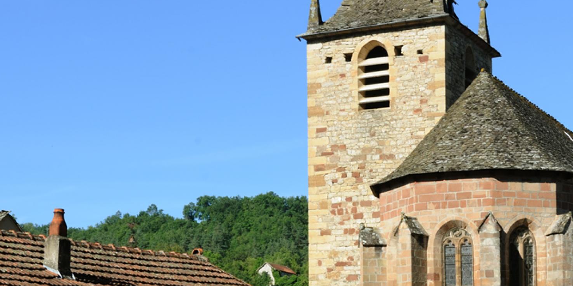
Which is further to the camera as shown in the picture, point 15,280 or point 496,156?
point 496,156

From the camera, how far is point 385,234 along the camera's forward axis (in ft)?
101

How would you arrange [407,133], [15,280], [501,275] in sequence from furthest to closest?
[407,133] > [501,275] > [15,280]

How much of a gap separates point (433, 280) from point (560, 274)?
2.93 meters

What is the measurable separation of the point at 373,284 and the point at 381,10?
853 centimetres

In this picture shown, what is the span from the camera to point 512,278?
2881cm

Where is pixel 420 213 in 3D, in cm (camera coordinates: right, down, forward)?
(313, 164, 2962)

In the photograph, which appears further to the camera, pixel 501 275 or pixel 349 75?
pixel 349 75

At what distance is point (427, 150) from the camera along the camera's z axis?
3041cm

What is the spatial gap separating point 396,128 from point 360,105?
1.31 m

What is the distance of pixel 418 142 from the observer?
109 feet

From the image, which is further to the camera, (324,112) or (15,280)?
(324,112)

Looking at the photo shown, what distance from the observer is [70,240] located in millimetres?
22946

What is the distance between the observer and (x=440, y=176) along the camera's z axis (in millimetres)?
29309

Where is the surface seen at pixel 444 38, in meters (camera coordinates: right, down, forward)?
(4.24, -2.81, 33.83)

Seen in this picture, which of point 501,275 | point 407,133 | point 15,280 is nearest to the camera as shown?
point 15,280

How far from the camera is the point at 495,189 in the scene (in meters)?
28.8

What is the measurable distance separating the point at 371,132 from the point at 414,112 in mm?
1304

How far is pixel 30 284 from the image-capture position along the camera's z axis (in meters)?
21.3

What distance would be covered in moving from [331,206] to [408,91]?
3.73 metres

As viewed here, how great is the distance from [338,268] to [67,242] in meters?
12.5

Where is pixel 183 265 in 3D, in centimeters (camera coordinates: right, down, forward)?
(-207, 246, 2548)

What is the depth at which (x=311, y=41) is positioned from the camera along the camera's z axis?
3544cm
